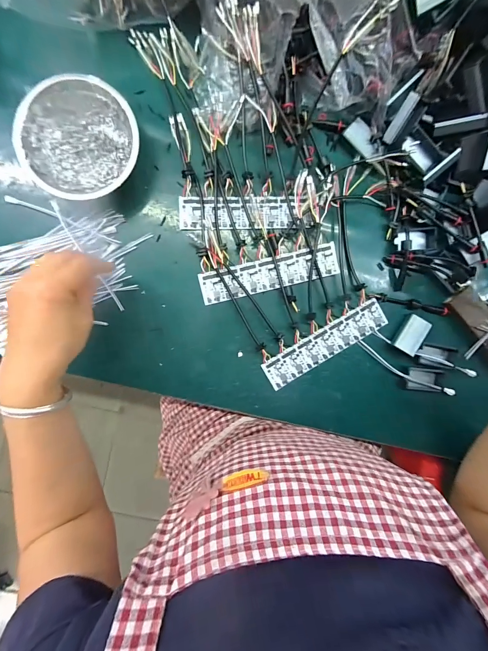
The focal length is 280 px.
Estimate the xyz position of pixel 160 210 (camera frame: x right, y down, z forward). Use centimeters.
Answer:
(-10.5, -14.4, 35.4)

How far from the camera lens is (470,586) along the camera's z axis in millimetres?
182

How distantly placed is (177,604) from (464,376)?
15.69 inches

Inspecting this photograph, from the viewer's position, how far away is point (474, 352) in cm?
37.7

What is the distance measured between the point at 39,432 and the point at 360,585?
30.5 cm

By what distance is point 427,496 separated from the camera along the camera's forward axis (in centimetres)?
23.9

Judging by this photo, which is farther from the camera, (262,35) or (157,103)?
(157,103)

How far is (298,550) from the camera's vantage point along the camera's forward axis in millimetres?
203

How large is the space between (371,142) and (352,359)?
27.2 cm

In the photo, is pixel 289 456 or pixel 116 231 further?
pixel 116 231

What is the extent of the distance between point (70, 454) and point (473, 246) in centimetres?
54.1

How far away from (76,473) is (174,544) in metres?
0.172

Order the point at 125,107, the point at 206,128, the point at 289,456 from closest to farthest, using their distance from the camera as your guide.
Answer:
1. the point at 289,456
2. the point at 125,107
3. the point at 206,128

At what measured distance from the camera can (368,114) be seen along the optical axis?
0.335 meters

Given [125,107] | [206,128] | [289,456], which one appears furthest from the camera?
[206,128]

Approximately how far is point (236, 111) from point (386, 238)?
24.0cm

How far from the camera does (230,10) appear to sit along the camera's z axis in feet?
0.960

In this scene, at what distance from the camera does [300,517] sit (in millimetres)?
219

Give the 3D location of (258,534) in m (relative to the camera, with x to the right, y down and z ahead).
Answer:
(0.010, 0.155, 0.209)

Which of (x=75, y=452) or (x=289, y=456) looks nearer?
(x=289, y=456)

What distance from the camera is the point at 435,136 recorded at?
0.341 meters

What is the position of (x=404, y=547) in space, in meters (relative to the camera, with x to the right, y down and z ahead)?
(0.115, 0.159, 0.202)

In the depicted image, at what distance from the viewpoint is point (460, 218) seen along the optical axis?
1.157 feet
